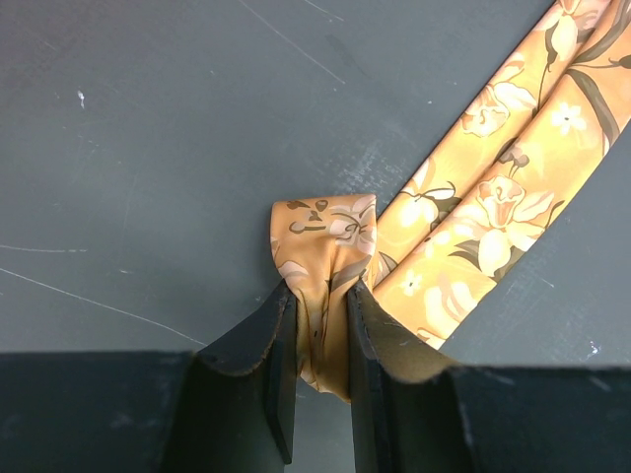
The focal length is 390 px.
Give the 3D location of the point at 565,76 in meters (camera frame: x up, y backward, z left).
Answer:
(0.070, -0.167, -0.107)

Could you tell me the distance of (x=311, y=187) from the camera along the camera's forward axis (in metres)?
0.155

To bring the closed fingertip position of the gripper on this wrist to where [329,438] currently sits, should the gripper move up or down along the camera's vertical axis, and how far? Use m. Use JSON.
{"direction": "down", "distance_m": 0.062}

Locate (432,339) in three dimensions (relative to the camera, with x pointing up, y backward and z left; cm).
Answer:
(-4.2, -15.7, -4.6)

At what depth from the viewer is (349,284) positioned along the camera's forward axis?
0.128 m

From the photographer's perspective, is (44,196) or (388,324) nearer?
(388,324)

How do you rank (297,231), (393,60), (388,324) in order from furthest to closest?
(393,60)
(297,231)
(388,324)

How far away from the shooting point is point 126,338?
147 mm

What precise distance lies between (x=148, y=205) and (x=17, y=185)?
49 millimetres

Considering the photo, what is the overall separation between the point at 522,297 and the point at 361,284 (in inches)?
3.13

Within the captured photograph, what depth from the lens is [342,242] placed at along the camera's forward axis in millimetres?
135

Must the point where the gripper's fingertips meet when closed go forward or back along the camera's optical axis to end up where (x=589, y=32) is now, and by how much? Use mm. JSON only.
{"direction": "forward", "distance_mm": 20}

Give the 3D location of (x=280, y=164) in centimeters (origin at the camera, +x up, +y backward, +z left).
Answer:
(2.9, -15.4, 1.6)

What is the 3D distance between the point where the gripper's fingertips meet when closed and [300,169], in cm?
4.7

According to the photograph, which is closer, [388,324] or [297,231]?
[388,324]

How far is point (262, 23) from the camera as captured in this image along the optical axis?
15.6cm

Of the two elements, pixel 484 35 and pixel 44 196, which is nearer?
pixel 44 196

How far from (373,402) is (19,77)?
0.569 feet

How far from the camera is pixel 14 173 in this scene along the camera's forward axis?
14.4 cm

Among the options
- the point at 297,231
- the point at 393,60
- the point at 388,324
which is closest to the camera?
the point at 388,324

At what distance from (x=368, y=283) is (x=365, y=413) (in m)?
0.073

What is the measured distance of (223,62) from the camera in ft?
0.503

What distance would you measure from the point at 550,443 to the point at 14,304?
0.176 m

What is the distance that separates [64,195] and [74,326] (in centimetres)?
5.0

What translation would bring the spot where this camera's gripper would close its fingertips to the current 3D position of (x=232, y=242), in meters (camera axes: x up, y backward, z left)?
(0.017, -0.002, 0.036)

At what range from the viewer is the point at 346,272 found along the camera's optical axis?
13.0 centimetres

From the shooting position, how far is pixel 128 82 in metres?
0.150
